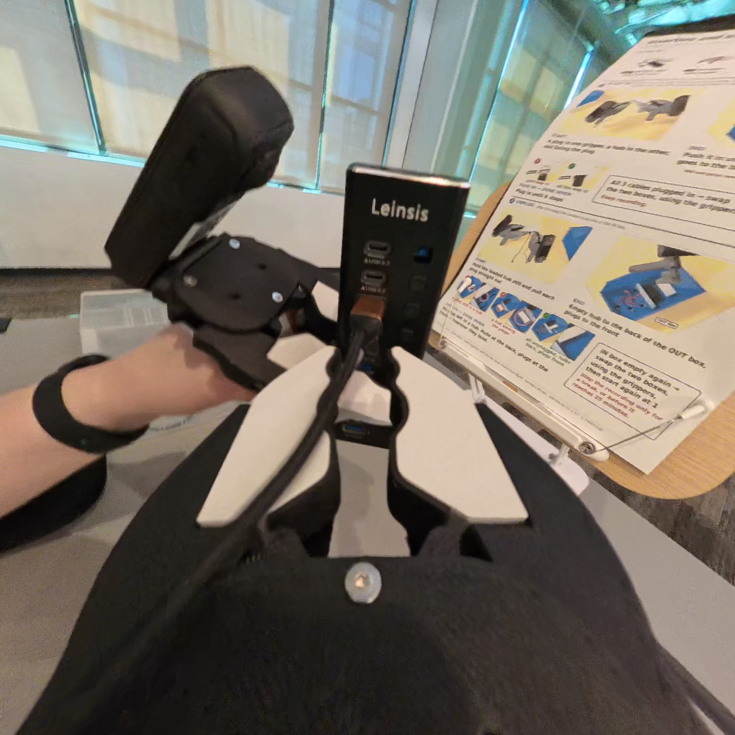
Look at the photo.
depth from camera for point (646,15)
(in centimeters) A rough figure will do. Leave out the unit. 283
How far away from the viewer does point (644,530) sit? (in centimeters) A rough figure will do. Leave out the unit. 40
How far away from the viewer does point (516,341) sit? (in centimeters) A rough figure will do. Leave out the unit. 36
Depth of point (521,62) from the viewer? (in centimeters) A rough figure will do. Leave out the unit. 343
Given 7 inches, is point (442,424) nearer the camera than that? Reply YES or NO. YES
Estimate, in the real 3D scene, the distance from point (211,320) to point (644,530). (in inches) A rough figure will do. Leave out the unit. 22
